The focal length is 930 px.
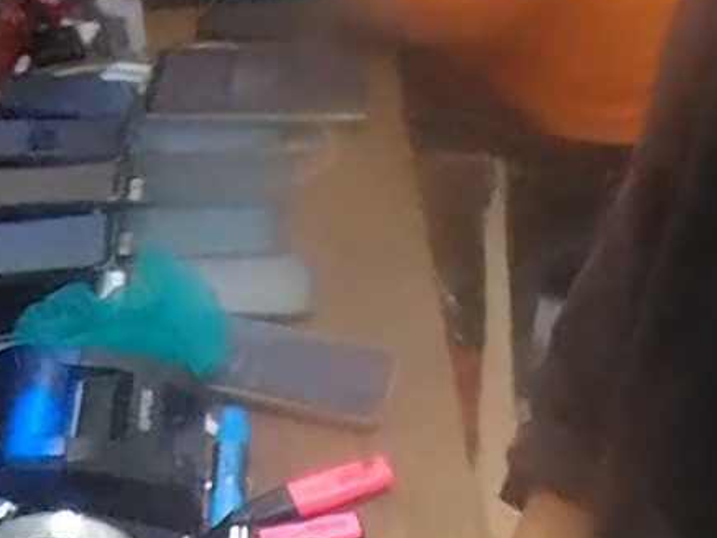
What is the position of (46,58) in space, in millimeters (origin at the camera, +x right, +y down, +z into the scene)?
(-385, -260, 1130)

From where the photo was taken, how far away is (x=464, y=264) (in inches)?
40.71

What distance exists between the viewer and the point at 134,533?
539mm

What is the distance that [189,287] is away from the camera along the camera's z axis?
78.1 cm

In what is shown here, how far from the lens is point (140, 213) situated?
2.878ft

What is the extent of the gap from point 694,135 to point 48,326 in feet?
1.750

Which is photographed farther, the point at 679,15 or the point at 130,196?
the point at 130,196

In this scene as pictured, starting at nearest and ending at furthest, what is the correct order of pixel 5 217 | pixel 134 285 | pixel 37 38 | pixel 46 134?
pixel 134 285, pixel 5 217, pixel 46 134, pixel 37 38

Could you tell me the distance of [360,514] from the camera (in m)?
0.638

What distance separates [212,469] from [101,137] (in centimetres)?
44.5

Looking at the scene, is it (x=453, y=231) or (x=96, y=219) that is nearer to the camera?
(x=96, y=219)

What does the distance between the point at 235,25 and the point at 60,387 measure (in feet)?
2.206

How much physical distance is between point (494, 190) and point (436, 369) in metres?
0.210

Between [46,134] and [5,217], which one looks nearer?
[5,217]

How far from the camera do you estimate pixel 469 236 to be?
1034 millimetres

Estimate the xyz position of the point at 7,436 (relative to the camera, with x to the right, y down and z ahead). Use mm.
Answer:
(-232, 111, 599)

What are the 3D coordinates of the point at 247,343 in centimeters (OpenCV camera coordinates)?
(-9.1, 6.1, 75.5)

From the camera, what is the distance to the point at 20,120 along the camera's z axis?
3.204 feet

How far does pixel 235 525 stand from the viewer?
542 mm

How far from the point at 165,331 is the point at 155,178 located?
254 mm

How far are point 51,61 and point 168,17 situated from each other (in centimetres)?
17.3

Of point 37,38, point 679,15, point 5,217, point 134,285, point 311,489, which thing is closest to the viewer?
point 679,15

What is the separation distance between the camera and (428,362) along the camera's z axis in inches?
37.75
